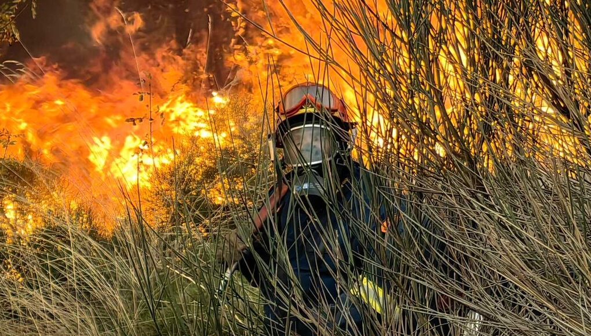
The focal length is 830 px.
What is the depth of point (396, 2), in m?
2.08
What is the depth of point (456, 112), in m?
2.09
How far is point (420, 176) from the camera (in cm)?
209.2
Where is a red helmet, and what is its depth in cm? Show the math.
Pixel: (309, 101)
Edges: (277, 103), (346, 105)
Apparent span = √((346 - 277)² + (105 - 103)²) = 69 px
Actual span ≈ 24.6 cm
Distance = focal length × actual span / apparent span = 830 × 24.6 / 69 = 295.9 cm
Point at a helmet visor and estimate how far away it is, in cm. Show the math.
Pixel: (309, 96)
Edges: (282, 100), (336, 97)
Apparent span = √((336 - 282)² + (100 - 97)²) = 54 px
Actual span ≈ 20.0 cm
Distance = focal length × actual span / apparent span = 830 × 20.0 / 54 = 307.4 cm
